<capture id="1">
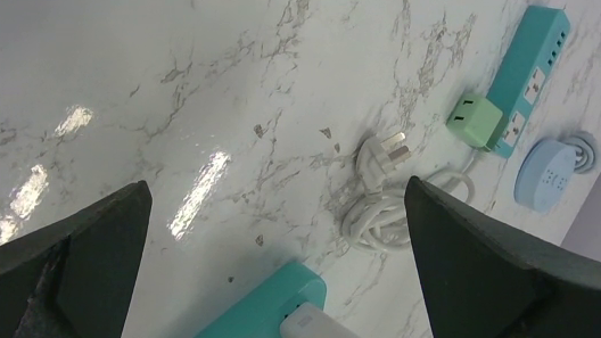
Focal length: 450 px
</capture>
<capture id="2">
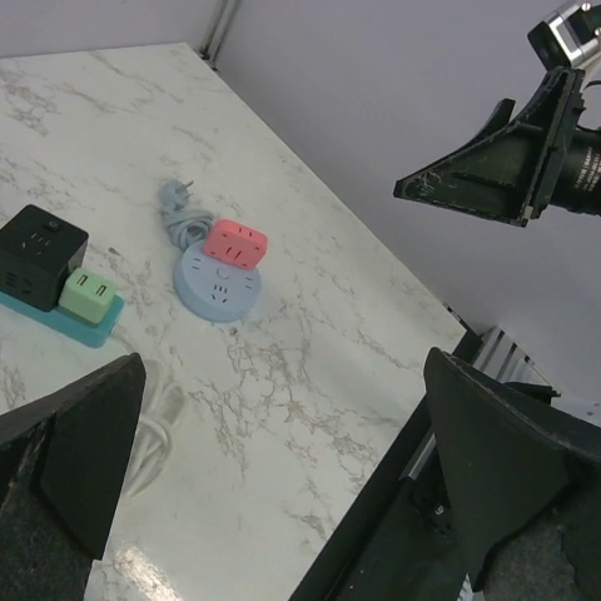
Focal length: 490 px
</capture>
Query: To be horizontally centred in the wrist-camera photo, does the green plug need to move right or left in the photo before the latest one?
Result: left
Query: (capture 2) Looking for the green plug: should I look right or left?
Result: left
